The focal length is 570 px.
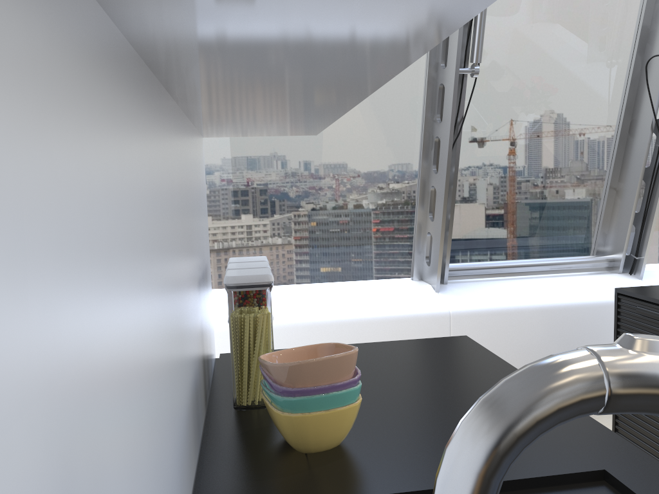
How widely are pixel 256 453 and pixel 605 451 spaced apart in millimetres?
653

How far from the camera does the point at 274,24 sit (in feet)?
1.82

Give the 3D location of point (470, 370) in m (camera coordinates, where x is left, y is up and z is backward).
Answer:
(-0.38, -0.33, -1.54)

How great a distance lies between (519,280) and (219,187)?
1947 mm

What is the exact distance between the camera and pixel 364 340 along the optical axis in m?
3.21

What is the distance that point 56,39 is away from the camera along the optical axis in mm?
360

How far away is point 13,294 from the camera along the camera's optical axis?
0.90ft

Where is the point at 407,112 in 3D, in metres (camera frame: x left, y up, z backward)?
(-0.46, 0.79, -3.33)

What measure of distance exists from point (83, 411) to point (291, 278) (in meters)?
3.25

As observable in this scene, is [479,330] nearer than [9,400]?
No

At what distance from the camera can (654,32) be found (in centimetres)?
330

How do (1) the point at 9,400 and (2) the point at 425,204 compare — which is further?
(2) the point at 425,204

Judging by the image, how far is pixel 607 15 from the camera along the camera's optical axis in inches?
130

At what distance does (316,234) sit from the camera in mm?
3535

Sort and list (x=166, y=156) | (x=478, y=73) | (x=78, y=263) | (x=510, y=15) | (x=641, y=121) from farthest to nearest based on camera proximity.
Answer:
(x=641, y=121), (x=510, y=15), (x=478, y=73), (x=166, y=156), (x=78, y=263)

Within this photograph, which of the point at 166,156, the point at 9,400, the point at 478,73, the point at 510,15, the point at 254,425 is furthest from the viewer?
the point at 510,15

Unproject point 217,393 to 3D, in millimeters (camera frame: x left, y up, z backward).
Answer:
(280, -367, -1425)

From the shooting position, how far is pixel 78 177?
395 mm

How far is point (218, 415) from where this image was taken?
50.8 inches

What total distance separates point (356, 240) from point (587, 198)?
154 centimetres

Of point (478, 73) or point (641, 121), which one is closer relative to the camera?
point (478, 73)

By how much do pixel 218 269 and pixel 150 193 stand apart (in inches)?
113

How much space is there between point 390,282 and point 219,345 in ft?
3.97
